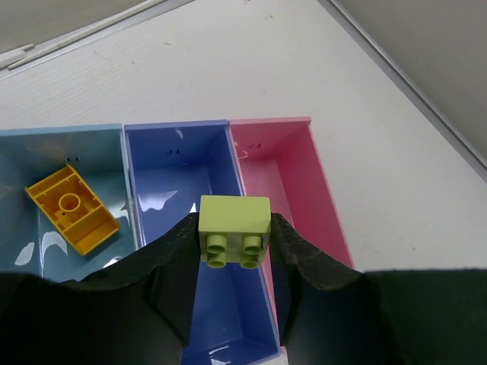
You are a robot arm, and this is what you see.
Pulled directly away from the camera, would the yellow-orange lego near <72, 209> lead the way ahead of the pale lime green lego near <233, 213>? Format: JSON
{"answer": "yes"}
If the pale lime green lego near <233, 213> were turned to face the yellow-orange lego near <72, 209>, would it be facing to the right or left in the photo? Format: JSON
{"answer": "left"}
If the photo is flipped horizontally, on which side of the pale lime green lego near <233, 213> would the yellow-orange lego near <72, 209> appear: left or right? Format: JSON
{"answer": "right"}
